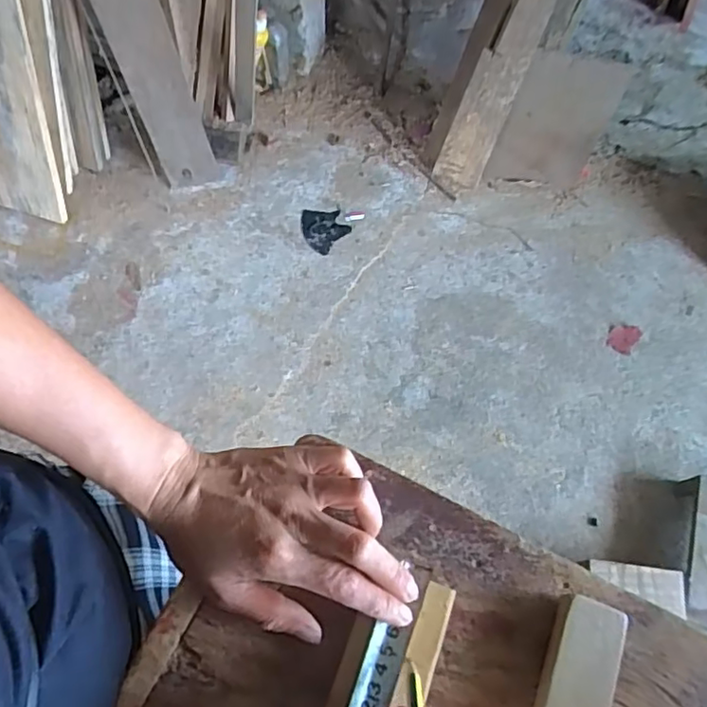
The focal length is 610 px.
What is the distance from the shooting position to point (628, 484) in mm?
1263

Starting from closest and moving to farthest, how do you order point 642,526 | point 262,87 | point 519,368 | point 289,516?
1. point 289,516
2. point 642,526
3. point 519,368
4. point 262,87

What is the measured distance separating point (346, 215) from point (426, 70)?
0.478 m

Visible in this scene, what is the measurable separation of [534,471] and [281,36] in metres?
1.166

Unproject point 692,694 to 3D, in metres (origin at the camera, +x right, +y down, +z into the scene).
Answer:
(0.200, 0.201, 0.358)

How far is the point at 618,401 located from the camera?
134.0 cm

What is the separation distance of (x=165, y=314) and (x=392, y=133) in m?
0.733

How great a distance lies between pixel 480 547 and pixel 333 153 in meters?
1.291

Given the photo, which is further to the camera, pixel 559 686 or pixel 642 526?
pixel 642 526

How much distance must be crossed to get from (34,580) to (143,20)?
115.7 cm

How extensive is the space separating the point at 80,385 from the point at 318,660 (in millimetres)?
207

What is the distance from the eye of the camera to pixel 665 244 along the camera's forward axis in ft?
4.937

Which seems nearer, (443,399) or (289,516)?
(289,516)

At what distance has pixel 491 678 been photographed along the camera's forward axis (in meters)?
0.353

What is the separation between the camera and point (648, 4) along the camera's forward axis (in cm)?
129.2

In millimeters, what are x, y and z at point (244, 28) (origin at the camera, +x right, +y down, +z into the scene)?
(-243, -727, 1357)

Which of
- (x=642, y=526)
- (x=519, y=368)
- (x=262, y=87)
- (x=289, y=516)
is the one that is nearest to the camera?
(x=289, y=516)

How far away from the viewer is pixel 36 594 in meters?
0.305

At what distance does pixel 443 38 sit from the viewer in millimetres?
1513

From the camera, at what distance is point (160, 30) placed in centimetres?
117.1

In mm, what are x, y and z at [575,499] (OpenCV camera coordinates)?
(455, 300, 1242)

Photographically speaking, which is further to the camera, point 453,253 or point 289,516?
point 453,253

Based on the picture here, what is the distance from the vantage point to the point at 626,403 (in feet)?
4.391
